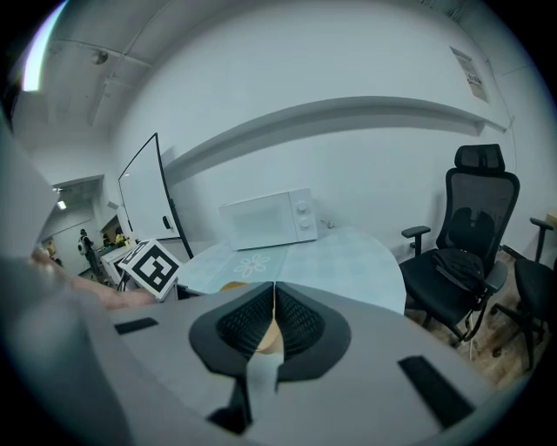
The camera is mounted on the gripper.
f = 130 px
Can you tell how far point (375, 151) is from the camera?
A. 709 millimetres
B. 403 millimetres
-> A
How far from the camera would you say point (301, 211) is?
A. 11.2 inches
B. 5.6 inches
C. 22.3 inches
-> C
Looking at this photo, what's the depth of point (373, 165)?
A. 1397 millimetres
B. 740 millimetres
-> B
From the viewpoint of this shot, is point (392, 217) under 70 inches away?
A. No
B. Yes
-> B
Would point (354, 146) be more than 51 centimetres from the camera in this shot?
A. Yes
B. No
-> A
